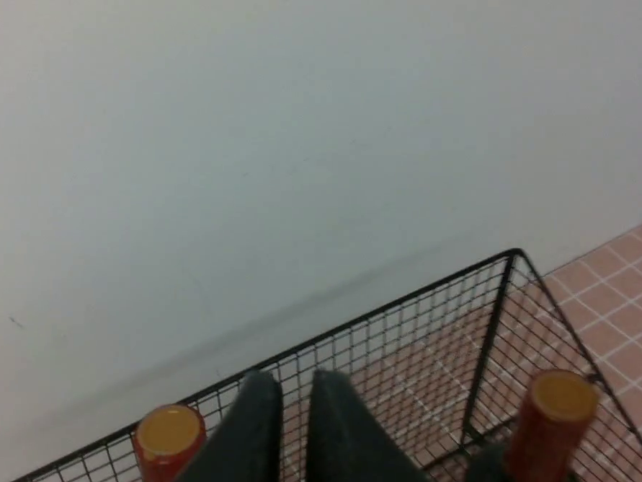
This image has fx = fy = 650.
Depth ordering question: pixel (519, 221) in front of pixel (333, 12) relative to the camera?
No.

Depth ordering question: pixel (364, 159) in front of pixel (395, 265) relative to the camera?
Yes.

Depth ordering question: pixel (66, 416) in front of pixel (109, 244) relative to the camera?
No.

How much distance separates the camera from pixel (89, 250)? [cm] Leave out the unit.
36.8

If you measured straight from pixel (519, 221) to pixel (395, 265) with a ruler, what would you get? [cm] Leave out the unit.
15.9

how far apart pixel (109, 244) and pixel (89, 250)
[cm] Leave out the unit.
1.2

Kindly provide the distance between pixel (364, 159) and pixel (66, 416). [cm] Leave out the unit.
27.8

